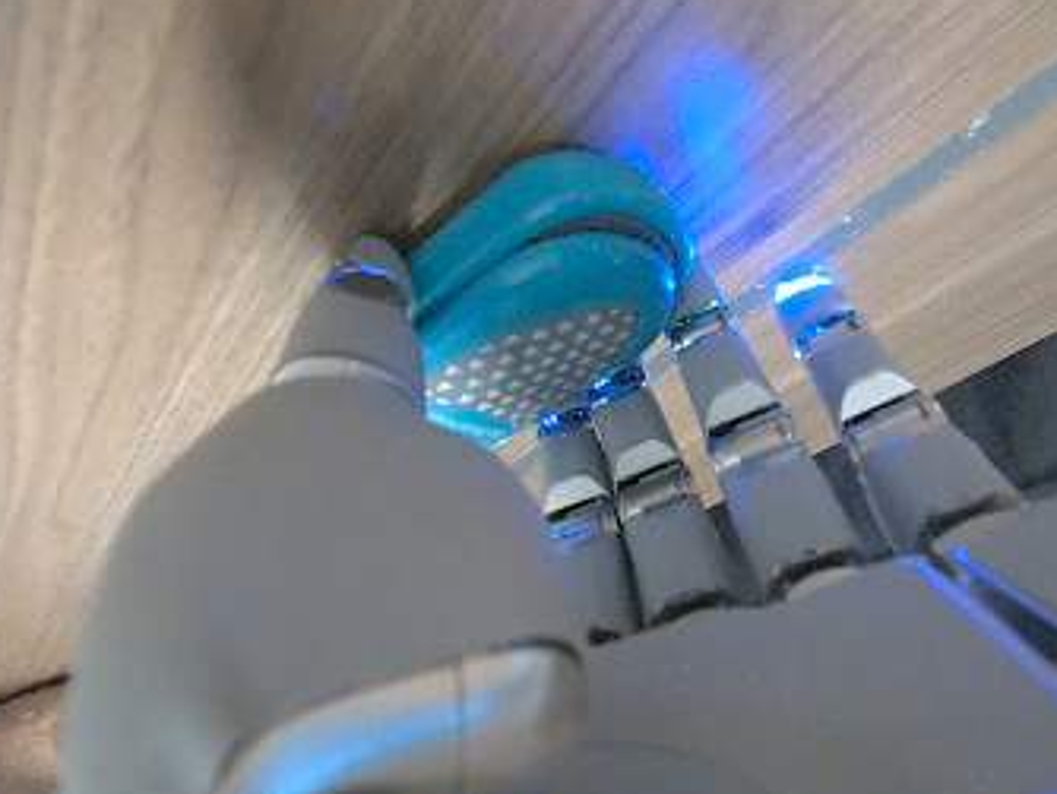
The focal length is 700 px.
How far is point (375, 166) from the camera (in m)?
0.129
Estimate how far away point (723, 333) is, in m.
0.141
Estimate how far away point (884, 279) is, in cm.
24.8
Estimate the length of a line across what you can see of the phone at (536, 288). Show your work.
Physical size ≈ 4.3 cm
Edge pixels: (475, 200), (600, 379)
Apparent size = √((600 - 475)² + (379 - 200)²) = 218 px
